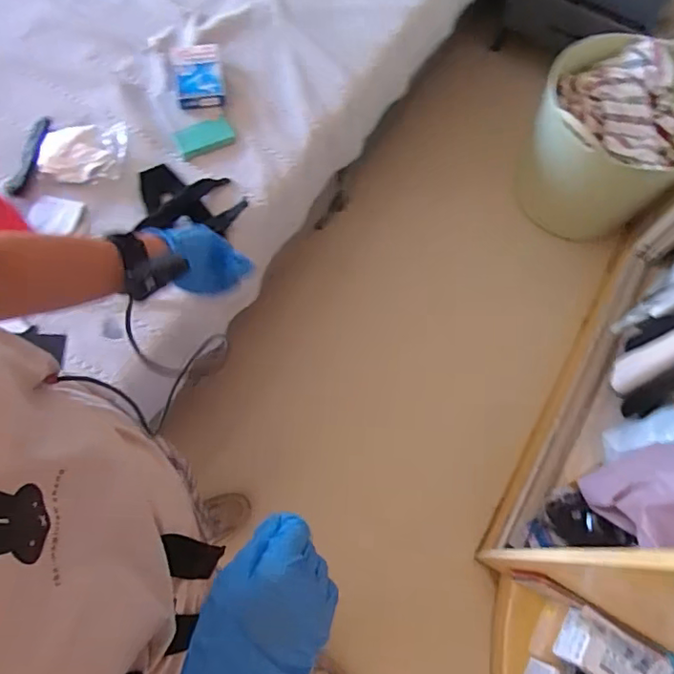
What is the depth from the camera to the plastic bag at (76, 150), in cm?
114.5
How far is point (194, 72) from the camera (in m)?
1.220
